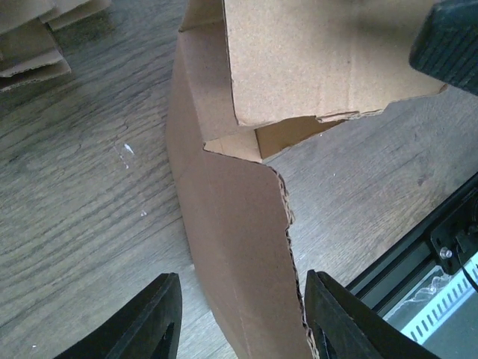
Gripper pointing at the box at pixel (269, 72) with under 3 cm of offset from its axis? (yes/no) no
